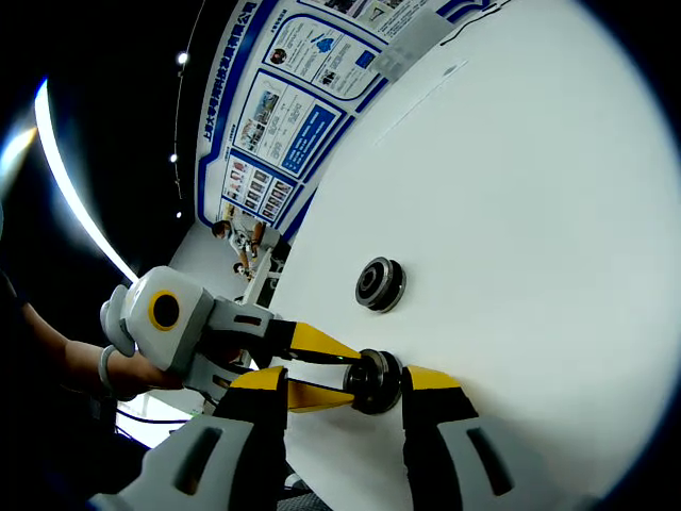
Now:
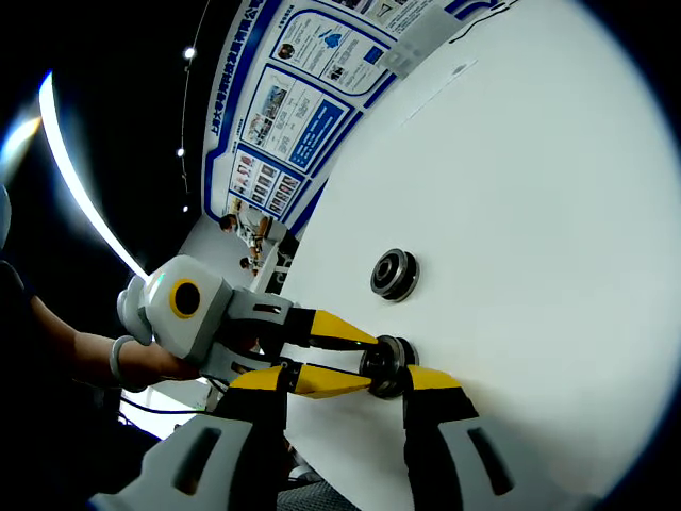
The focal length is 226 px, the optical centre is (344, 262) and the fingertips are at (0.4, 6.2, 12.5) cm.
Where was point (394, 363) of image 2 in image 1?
[378, 377]
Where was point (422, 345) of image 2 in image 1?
[408, 358]
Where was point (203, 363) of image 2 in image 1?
[186, 375]
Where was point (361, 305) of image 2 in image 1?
[345, 316]
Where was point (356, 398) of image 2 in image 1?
[340, 413]
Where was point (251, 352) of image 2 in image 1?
[232, 365]
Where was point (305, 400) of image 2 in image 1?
[291, 413]
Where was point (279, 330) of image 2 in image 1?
[259, 343]
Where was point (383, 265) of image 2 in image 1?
[368, 275]
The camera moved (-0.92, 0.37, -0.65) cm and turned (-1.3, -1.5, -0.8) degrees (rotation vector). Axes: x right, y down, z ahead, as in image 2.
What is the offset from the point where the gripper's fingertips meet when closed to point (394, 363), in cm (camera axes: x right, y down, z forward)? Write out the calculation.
In image 1: (378, 377)
Lens distortion: too large to triangulate
Depth ~ 12.4 cm
Right of the camera ~ 3.0 cm
Down from the camera ~ 6.0 cm
From the fingertips = (right, down, depth) - fingertips = (3.0, 6.0, 12.4) - (0.4, 6.2, 12.5) = (2.6, -0.2, -0.1) cm
Is that point where the fingertips would close? maybe
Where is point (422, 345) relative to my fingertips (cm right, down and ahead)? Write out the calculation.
In image 1: (408, 358)
Lens distortion: too large to triangulate
Depth ~ 13.5 cm
Right of the camera ~ 5.1 cm
Down from the camera ~ 5.4 cm
From the fingertips = (right, down, depth) - fingertips = (5.1, 5.4, 13.5) - (0.4, 6.2, 12.5) = (4.7, -0.8, 1.0) cm
Is that point where the fingertips would close? maybe
